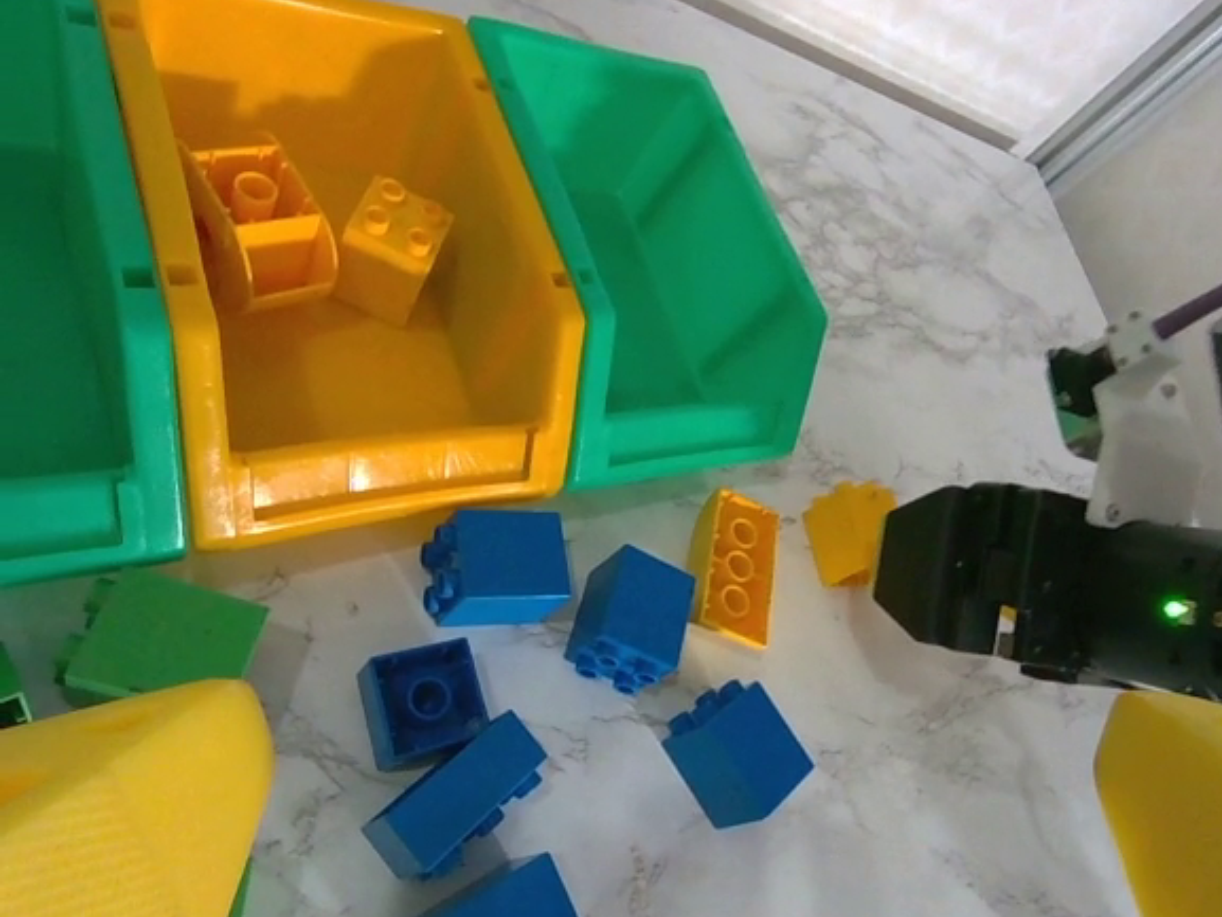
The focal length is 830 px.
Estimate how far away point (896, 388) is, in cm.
49.7
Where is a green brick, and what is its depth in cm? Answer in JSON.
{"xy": [159, 636], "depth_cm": 21.7}
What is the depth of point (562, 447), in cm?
29.4
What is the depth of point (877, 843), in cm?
34.3
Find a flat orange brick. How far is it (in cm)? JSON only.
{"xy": [735, 566], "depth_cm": 34.9}
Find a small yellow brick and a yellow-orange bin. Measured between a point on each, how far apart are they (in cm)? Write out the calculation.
Small yellow brick: at (848, 530), depth ~ 38.0 cm
Yellow-orange bin: at (361, 466), depth ~ 25.3 cm
Difference in the image plane ~ 17.8 cm
Depth difference = 38.0 - 25.3 = 12.7 cm
Total distance = sqrt(difference in the image plane**2 + depth difference**2) = sqrt(17.8**2 + 12.7**2) = 21.9 cm
